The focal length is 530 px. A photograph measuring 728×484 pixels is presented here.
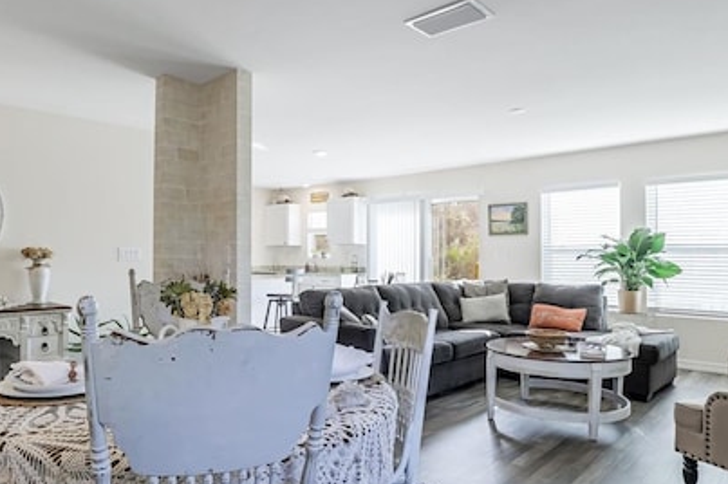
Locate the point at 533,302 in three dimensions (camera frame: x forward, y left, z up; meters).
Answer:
(6.00, -1.83, -0.68)

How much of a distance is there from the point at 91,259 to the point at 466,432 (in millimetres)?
3519

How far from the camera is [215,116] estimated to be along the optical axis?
3.75 m

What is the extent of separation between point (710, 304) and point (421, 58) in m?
4.53

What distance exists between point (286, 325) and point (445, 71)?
2.30 metres

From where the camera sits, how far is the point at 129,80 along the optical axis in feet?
12.1

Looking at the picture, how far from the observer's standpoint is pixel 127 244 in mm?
4853

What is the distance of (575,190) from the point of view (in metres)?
6.83

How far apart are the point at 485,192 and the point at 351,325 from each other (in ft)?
12.6

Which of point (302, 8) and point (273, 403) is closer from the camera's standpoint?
point (273, 403)

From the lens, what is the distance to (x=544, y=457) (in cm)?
323

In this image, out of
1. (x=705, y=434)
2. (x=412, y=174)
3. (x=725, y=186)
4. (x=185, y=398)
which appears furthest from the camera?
(x=412, y=174)

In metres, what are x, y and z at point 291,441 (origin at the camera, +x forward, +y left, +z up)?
(1.04, 0.15, -0.41)

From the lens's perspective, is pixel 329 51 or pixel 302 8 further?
pixel 329 51

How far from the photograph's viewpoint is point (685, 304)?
20.2 ft

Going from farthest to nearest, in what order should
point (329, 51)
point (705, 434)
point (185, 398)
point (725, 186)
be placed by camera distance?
point (725, 186) → point (329, 51) → point (705, 434) → point (185, 398)

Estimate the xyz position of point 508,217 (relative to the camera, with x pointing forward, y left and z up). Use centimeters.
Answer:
(727, -188, 31)

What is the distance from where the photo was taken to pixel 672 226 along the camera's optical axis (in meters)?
6.21

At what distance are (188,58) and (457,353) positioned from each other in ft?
10.5

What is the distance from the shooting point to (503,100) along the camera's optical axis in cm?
451

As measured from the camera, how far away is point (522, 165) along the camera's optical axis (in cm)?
717

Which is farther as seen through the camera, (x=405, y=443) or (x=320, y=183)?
(x=320, y=183)

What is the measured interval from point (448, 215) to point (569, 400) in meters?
4.01
